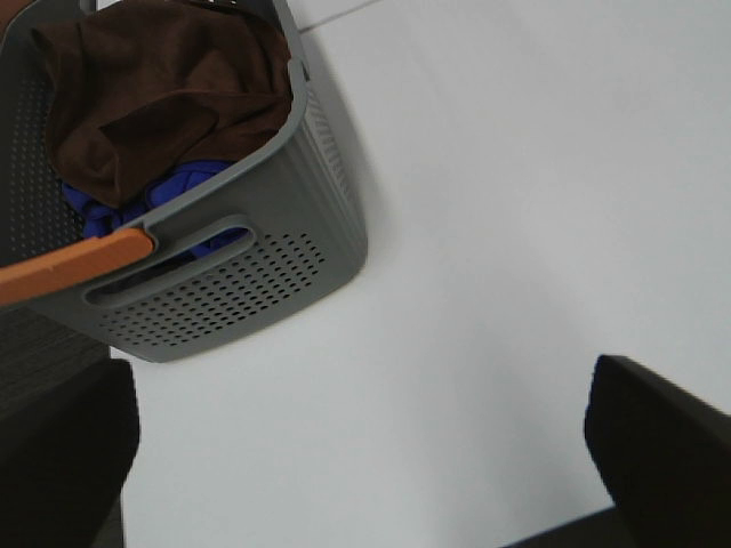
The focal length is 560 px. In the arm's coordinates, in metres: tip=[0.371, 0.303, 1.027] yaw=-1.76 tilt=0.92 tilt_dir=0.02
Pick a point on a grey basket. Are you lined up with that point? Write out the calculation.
Grey basket: pixel (288, 193)
Where the gripper would land, going straight down: (476, 524)
Error right in the image ≈ -0.090 m
Error up in the image ≈ 0.182 m
Image right, in the arm's axes = (cos(yaw), sin(yaw)) = (cos(-1.76), sin(-1.76)) = (-0.188, -0.982)
Image up, in the arm's axes = (-sin(yaw), cos(yaw)) = (0.982, -0.188)
Move = error right × image right + error up × image up = -0.090 × (-0.188, -0.982) + 0.182 × (0.982, -0.188) = (0.196, 0.054) m
Goal = tip + move = (0.371, 0.303) + (0.196, 0.054) = (0.567, 0.357) m
Length of the move = √(0.196² + 0.054²) = 0.203 m
Lined up (within 0.02 m)? 0.203 ≥ 0.02, so no
